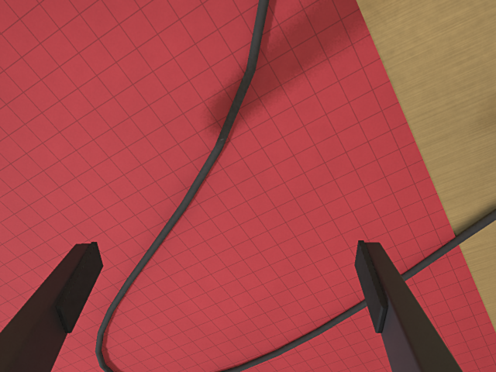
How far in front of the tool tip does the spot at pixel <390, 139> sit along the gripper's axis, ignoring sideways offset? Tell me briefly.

32 millimeters.

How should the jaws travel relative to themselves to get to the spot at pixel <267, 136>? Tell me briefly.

Approximately 13 millimeters right, 27 millimeters up and 32 millimeters forward.

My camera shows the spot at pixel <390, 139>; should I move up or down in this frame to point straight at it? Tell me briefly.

Up, toward the spot at pixel <390, 139>.

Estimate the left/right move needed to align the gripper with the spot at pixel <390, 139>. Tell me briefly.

58 millimeters right, approximately.

